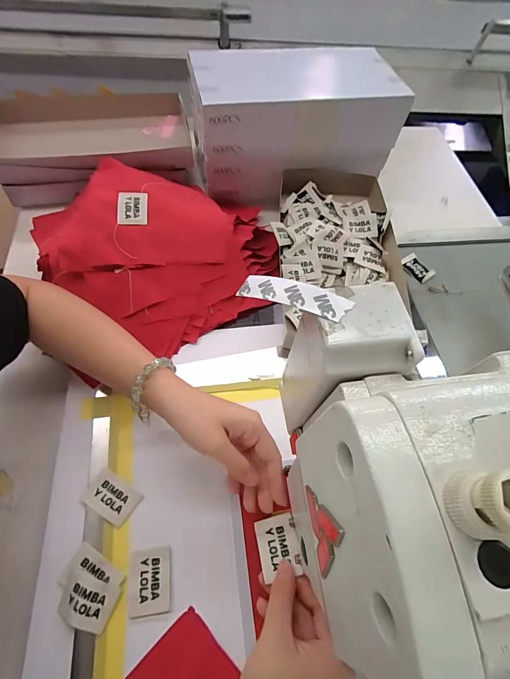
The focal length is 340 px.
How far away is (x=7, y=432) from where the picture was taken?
1.231 ft

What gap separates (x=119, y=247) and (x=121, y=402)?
0.596 feet

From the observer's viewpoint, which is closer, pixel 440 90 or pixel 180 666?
pixel 180 666

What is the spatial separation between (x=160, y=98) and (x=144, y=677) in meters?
0.785

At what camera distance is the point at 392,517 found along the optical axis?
0.355 ft

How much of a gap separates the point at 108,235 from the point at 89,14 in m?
0.784

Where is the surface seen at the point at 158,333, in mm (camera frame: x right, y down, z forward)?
(-119, -8, 412)

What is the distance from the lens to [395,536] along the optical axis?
0.106 m

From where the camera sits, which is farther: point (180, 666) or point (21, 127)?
point (21, 127)

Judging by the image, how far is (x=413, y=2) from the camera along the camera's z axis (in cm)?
124.6

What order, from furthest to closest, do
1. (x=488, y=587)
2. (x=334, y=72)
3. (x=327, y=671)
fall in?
(x=334, y=72)
(x=327, y=671)
(x=488, y=587)

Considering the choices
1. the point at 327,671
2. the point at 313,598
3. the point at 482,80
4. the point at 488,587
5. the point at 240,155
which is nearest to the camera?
the point at 488,587

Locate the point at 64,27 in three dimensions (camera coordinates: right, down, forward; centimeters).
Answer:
(-45.6, -74.8, 80.3)

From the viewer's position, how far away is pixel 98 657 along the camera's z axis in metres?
0.278

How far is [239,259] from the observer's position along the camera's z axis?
44.1 cm

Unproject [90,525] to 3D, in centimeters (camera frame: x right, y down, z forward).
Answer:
(-15.6, 17.6, 31.8)

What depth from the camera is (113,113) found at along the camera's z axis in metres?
0.590

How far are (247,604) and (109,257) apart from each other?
37.9cm

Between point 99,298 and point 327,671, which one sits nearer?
point 327,671

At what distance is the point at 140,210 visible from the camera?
0.413 metres

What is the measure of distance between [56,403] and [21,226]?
30.7 centimetres

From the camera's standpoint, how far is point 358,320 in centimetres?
15.8

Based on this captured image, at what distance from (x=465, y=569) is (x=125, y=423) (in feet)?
1.091
